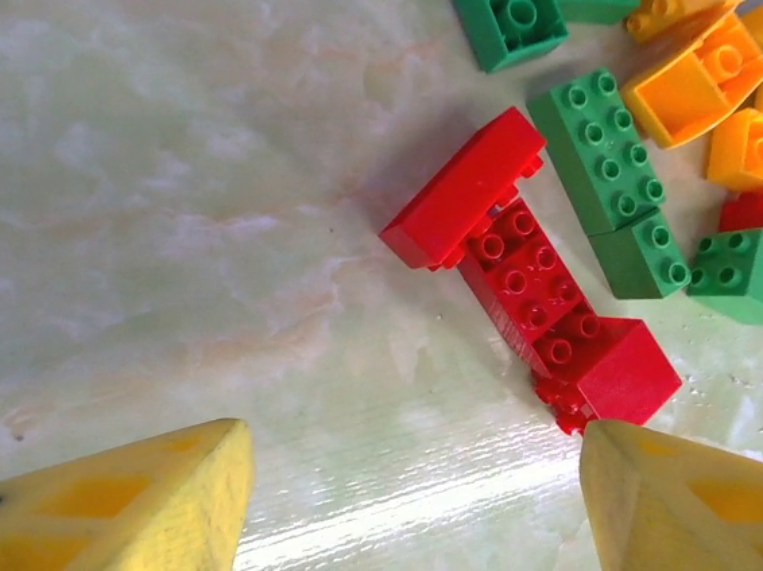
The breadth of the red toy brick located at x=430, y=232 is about 0.022 meters.
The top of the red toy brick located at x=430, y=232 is 0.032 meters above the table.
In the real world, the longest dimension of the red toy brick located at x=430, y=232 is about 0.068 meters.
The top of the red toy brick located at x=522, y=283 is 0.023 meters above the table.
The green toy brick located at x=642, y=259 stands 0.033 meters high.
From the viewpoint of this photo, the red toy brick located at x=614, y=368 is 0.195 meters away.
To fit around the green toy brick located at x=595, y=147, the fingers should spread 0.036 meters.
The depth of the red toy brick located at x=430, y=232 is 0.180 meters.
